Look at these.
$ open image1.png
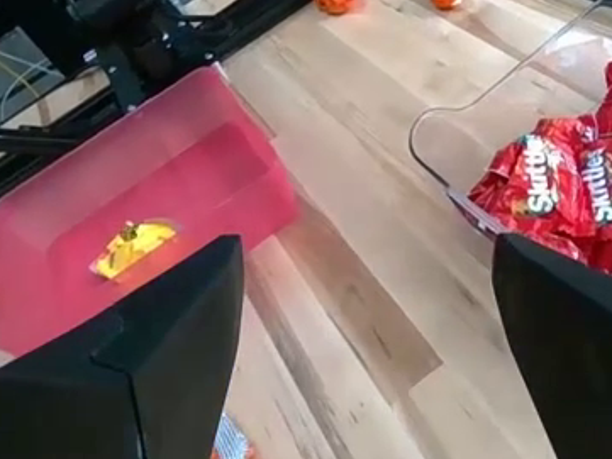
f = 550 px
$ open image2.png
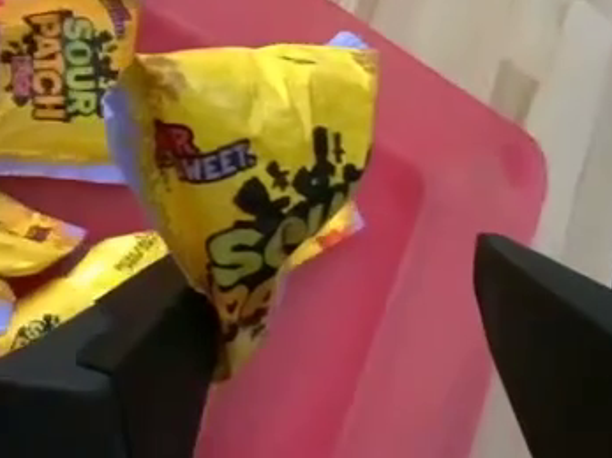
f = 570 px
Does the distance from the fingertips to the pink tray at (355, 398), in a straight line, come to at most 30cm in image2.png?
Yes
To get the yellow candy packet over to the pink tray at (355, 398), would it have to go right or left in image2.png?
Right
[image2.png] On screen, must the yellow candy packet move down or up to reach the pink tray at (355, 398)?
Down
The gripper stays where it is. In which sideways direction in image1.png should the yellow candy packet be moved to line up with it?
Right
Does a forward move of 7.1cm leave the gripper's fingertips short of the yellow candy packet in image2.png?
Yes
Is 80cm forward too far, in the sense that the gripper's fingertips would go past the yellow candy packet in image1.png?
Yes
